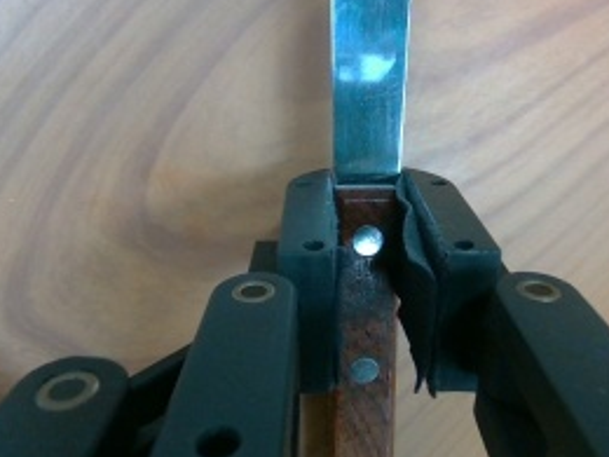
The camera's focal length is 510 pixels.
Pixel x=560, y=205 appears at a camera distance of 13.2 cm.
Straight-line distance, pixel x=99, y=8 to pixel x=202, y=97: 2.5 cm.
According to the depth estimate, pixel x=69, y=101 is 10.2 cm from the camera.
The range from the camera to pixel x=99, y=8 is 10.2 cm.
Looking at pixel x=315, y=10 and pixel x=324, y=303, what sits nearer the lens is pixel x=324, y=303.
